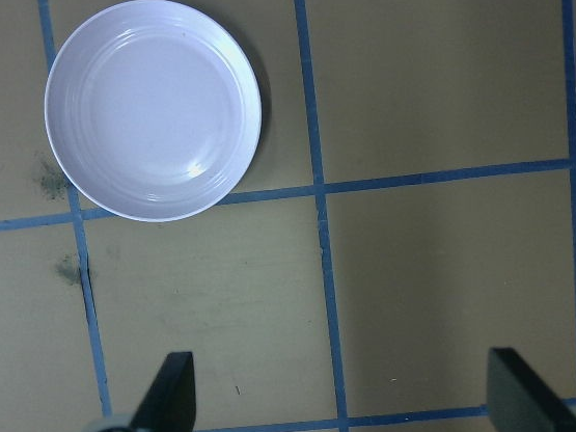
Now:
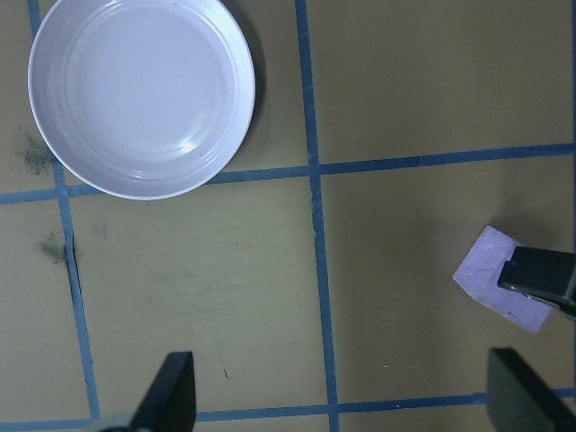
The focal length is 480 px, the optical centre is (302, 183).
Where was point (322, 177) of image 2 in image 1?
[327, 196]
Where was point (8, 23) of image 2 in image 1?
[25, 55]
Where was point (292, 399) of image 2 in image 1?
[302, 414]
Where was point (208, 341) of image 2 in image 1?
[219, 358]
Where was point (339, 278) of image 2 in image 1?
[346, 294]
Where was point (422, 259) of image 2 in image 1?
[427, 273]
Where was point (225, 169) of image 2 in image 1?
[234, 190]
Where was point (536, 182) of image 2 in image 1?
[534, 196]
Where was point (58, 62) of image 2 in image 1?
[73, 92]
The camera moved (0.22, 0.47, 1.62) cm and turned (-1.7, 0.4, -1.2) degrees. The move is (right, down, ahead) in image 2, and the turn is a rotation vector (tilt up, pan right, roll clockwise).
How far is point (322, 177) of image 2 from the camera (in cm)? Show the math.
Same point in image 1: (327, 196)
Lens distortion: small
With the camera's turn undone = (327, 196) rotated by (1.7, -0.4, 1.2) degrees = (324, 182)
Parallax in y = 182 − 177 = 5 px, too small to triangulate
Estimated depth ≈ 44.8 cm
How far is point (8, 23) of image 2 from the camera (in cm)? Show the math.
Same point in image 1: (25, 55)
Lens distortion: small
With the camera's turn undone = (25, 55) rotated by (1.7, -0.4, 1.2) degrees = (21, 33)
Parallax in x = 21 − 8 = 13 px
Pixels from centre = 21 − 302 = -281 px
Depth = (focal length × move right − pixels from centre × move ahead) ÷ parallax = (480 × 0.22 − (-281) × 1.62) ÷ 13 = (105.6 − (-455.22)) ÷ 13 = 560.82 ÷ 13 = 43.1 cm
